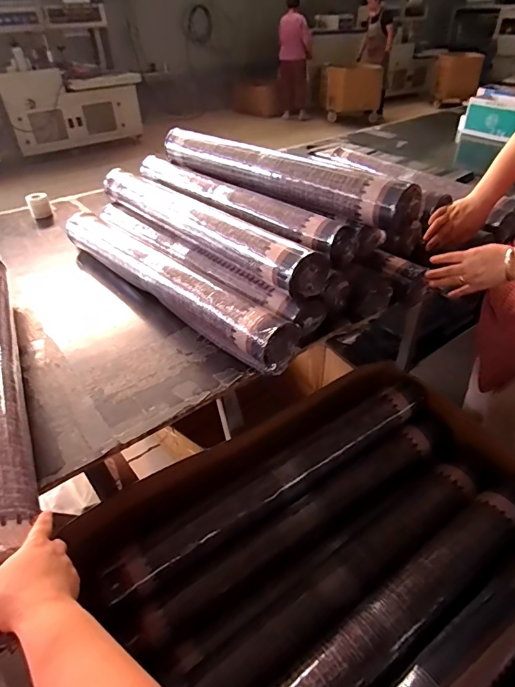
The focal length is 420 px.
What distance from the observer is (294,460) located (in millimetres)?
880

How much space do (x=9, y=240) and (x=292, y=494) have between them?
42.75 inches

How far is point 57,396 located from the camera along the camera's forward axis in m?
0.77

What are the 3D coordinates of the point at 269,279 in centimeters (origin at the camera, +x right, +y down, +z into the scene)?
(2.3, -12.3, 81.2)

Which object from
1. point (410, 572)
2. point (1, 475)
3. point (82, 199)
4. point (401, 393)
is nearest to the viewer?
point (1, 475)

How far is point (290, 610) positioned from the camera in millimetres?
709

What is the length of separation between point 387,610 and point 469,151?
2147 mm

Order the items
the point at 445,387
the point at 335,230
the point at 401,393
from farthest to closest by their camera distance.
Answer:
the point at 445,387, the point at 401,393, the point at 335,230

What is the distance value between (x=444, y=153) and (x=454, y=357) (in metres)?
1.04

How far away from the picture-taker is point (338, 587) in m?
0.72

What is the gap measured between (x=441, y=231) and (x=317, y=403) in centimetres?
50.4

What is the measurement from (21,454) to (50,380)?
0.25 m

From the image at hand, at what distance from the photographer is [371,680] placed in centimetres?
61.1

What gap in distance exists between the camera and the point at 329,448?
90.5 cm

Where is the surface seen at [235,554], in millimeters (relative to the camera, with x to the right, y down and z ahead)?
(-42, 400, 804)

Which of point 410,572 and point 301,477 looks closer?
point 410,572

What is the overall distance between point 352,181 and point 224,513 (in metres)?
0.72

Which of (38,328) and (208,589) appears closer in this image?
(208,589)

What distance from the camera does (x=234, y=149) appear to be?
108.0 centimetres

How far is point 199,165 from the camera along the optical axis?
3.811 feet

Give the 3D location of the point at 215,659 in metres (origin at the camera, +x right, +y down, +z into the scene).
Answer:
(-0.065, 0.490, 0.658)

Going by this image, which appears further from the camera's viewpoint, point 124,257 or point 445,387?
point 445,387

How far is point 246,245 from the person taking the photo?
860 millimetres
